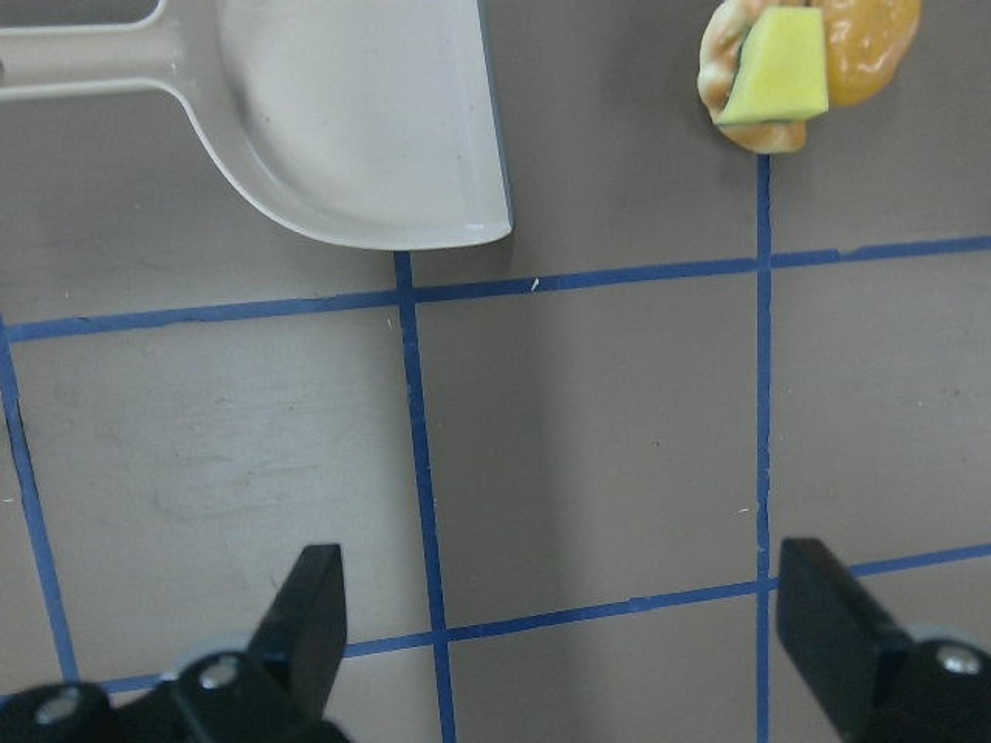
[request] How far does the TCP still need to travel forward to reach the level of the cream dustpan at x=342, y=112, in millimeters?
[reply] 289
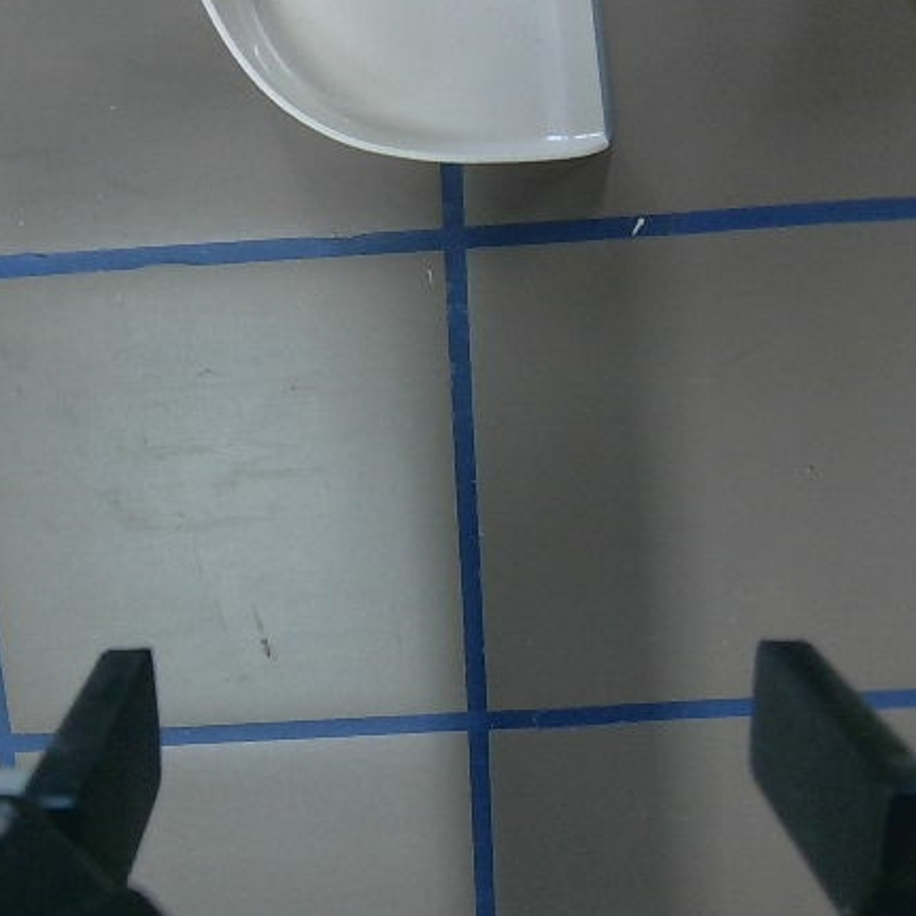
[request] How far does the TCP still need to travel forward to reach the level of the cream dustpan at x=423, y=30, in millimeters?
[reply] 304
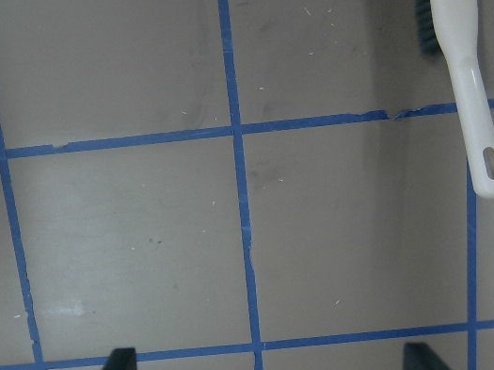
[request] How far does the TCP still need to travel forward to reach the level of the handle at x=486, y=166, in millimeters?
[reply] 220
